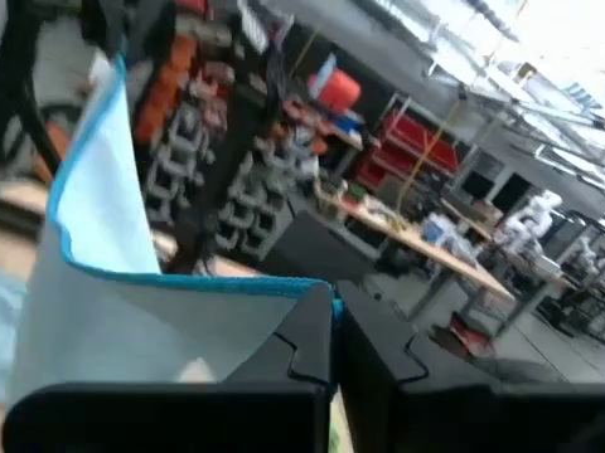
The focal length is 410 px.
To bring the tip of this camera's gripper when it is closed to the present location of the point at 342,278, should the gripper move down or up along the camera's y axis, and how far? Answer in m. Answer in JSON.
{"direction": "down", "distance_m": 0.271}

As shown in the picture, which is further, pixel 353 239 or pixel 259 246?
pixel 259 246

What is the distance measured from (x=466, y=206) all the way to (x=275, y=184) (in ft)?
8.16

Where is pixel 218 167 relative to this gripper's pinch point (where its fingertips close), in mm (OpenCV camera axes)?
(-150, -119, 581)

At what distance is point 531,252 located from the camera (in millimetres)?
3668

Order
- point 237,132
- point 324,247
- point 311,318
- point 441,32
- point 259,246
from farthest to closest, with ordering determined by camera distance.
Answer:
point 441,32 → point 259,246 → point 324,247 → point 237,132 → point 311,318

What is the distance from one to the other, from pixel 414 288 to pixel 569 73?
3.04m

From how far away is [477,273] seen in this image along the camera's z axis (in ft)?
10.18

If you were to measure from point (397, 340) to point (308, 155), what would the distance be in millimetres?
2471

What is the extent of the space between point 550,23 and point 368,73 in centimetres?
187.3

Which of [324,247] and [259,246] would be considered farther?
[259,246]

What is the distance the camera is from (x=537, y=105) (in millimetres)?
4757

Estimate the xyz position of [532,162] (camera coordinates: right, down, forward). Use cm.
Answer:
(272.6, -75.5, 490.3)

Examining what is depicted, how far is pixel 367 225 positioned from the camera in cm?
274.0

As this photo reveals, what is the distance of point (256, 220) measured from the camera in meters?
2.60

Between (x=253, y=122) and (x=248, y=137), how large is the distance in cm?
2.7

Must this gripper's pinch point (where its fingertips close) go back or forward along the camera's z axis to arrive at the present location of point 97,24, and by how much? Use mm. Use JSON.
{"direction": "forward", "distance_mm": 200}

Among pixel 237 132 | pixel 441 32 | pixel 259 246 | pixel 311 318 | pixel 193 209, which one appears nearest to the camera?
pixel 311 318

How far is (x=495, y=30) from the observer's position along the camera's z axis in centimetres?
460.7

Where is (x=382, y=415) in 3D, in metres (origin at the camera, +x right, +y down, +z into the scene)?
(0.013, 0.030, 0.065)

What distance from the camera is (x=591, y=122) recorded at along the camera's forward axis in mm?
4603

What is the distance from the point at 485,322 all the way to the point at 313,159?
2454mm

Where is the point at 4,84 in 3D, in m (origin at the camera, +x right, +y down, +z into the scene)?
(-0.425, -0.202, 0.562)

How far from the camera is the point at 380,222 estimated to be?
105.46 inches

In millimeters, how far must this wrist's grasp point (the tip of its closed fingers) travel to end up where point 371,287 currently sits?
3445

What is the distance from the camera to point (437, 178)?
504.3 cm

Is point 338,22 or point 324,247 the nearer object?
point 324,247
